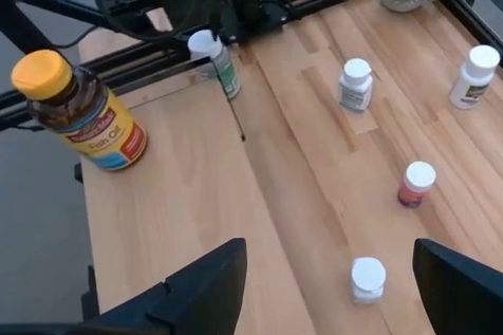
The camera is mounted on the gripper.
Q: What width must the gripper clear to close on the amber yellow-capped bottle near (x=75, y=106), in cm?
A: 6.7
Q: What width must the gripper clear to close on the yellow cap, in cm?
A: 4.6
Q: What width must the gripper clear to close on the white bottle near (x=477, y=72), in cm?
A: 4.9
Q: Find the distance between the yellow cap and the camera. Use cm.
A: 30.1
